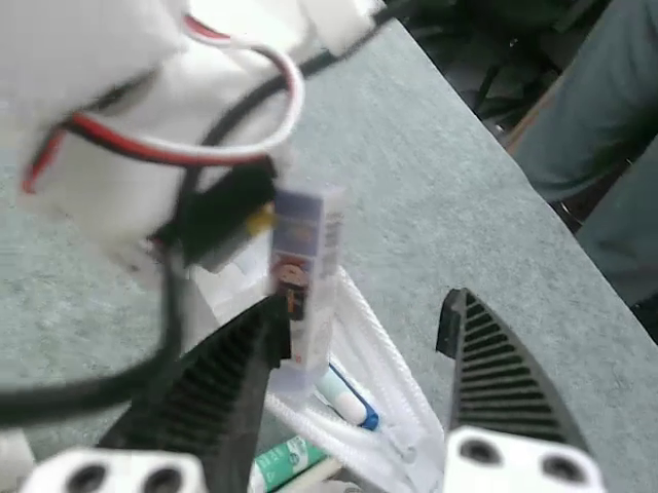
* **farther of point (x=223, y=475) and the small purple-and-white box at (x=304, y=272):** the small purple-and-white box at (x=304, y=272)
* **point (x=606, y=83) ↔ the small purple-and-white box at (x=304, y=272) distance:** 0.725m
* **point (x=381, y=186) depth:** 0.443m
